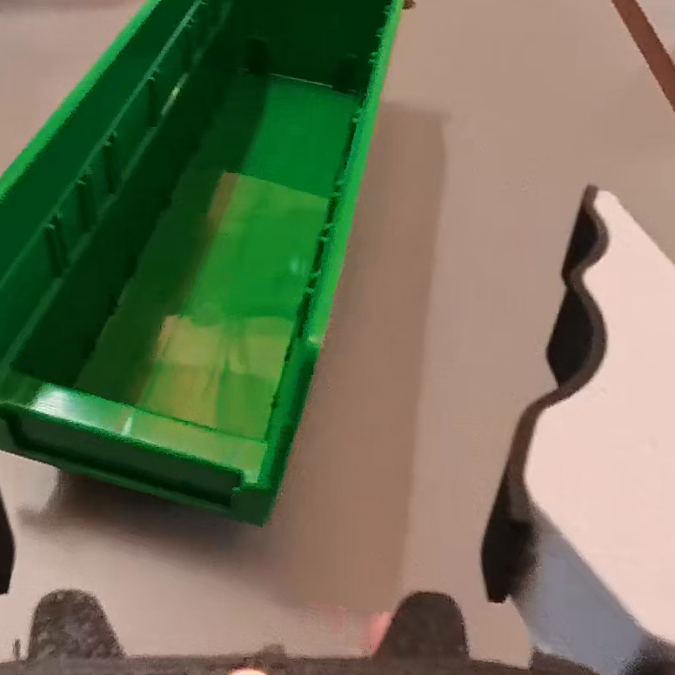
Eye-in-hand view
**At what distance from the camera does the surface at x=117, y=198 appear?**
268 mm

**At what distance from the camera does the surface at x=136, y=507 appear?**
250 mm

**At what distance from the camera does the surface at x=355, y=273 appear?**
330 mm

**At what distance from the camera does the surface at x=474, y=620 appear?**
252 mm

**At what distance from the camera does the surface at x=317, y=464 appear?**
272 mm

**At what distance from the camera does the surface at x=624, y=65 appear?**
476 mm

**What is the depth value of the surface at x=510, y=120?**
423 mm

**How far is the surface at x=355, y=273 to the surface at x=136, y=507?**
143 mm

